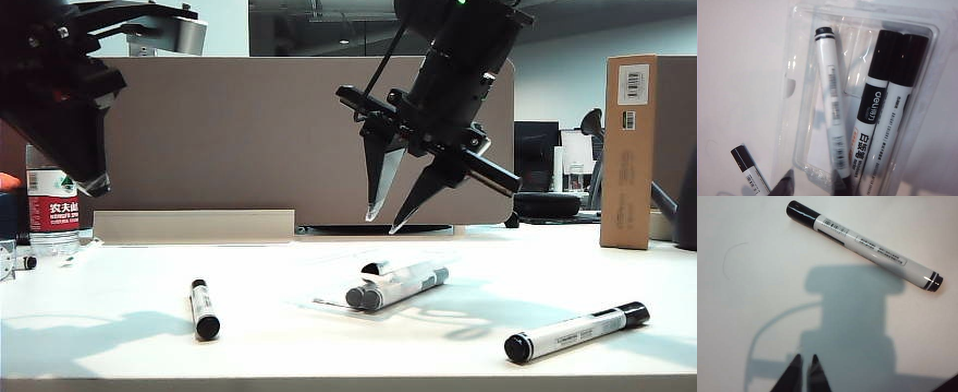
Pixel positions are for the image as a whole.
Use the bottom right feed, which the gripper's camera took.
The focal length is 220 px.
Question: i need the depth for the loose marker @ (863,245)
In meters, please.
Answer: 0.181 m or so.

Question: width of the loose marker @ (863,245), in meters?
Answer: About 0.014 m, judging by the image.

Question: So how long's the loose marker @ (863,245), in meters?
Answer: It's 0.142 m long.

